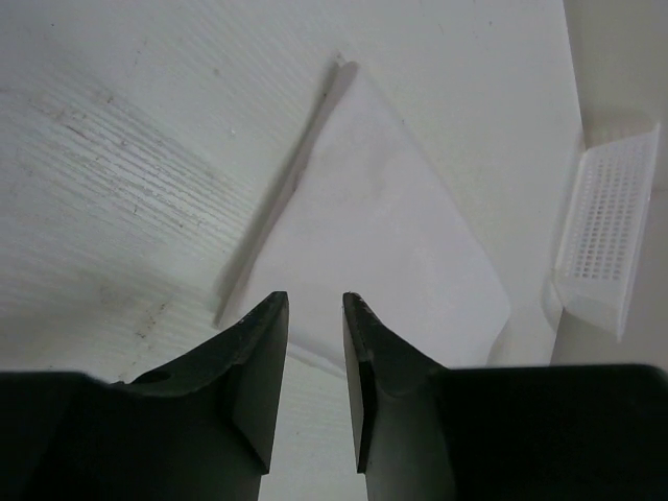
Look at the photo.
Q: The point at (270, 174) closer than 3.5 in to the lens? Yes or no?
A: No
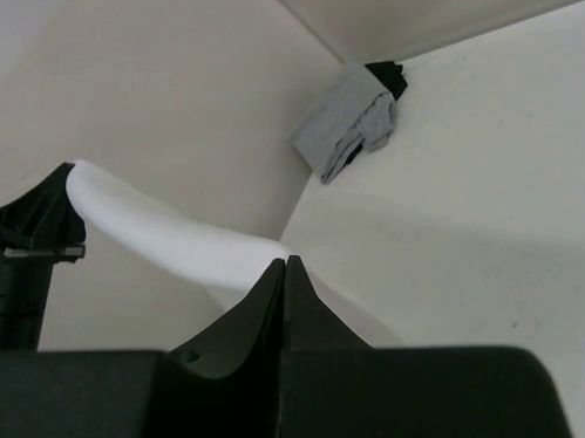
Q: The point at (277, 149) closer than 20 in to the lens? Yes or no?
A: No
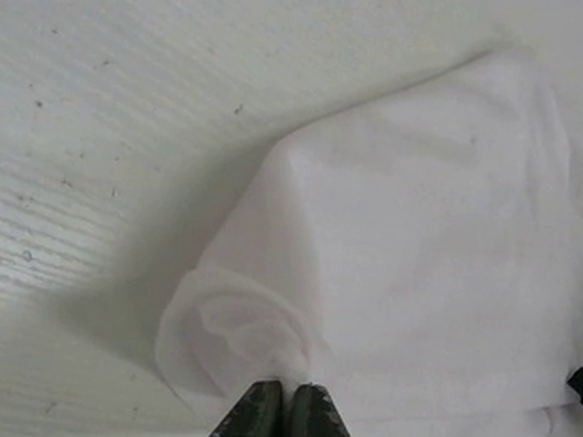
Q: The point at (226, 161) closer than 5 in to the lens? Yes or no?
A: No
